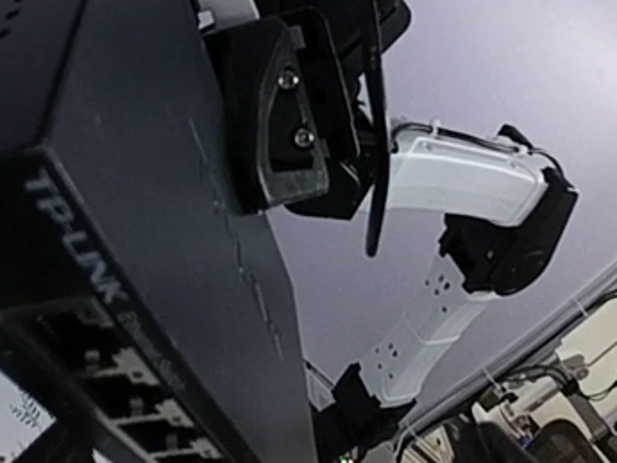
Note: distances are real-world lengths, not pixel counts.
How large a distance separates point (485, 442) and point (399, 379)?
1.833 ft

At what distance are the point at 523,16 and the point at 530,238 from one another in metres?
0.411

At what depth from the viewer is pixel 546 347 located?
92.5 centimetres

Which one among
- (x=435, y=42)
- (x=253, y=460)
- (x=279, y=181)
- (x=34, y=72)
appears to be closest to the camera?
(x=34, y=72)

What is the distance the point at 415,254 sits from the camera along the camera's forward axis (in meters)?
0.882

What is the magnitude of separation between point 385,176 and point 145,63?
29.1 cm

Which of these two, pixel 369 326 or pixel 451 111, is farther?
pixel 369 326

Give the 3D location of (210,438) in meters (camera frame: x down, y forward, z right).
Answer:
(0.032, 0.090, -0.015)

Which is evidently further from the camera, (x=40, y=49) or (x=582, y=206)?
(x=582, y=206)

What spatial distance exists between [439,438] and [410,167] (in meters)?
0.987

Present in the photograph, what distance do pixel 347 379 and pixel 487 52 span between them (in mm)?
460

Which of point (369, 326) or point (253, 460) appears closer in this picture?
point (253, 460)

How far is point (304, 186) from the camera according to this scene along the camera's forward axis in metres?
0.197

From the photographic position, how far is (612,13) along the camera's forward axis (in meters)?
0.759

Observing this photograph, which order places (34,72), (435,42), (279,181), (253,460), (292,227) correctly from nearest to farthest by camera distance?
(34,72)
(253,460)
(279,181)
(435,42)
(292,227)

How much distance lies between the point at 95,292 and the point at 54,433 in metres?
0.043

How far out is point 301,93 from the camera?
210mm

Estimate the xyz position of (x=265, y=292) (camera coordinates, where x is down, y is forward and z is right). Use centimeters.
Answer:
(1.6, 16.0, -1.1)

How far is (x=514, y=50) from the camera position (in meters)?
0.774

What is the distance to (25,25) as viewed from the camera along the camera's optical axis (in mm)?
62

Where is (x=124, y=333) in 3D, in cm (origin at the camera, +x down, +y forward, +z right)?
(1.2, 6.7, -2.1)

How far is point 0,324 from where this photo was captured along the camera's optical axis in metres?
0.062

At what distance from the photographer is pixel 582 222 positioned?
2.880ft
